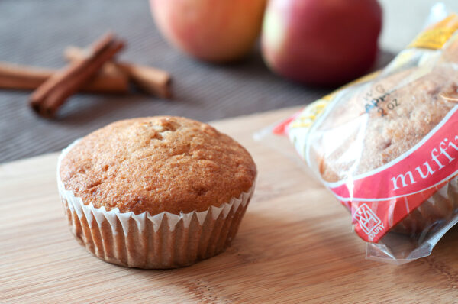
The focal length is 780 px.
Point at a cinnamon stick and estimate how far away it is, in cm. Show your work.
Pixel: (135, 74)
Endpoints: (66, 49), (169, 87)
Apparent size = √((169 - 66)² + (87 - 49)²) = 110 px
Physical size ≈ 6.4 cm
Distance = focal length × physical size / apparent size = 780 × 6.4 / 110 = 45.4 cm
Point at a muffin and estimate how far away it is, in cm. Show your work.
Pixel: (155, 191)
Endpoints: (60, 194), (253, 188)
Apparent size = √((253 - 60)² + (194 - 188)²) = 193 px
Physical size ≈ 6.8 cm
Distance = focal length × physical size / apparent size = 780 × 6.8 / 193 = 27.5 cm
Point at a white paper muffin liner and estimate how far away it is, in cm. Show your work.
Pixel: (152, 231)
Endpoints: (69, 224), (234, 235)
Apparent size = √((234 - 69)² + (235 - 224)²) = 165 px
Physical size ≈ 5.9 cm
Distance = focal length × physical size / apparent size = 780 × 5.9 / 165 = 27.9 cm
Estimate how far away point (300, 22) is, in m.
0.42
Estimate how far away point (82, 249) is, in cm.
28.8
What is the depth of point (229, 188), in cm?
27.5
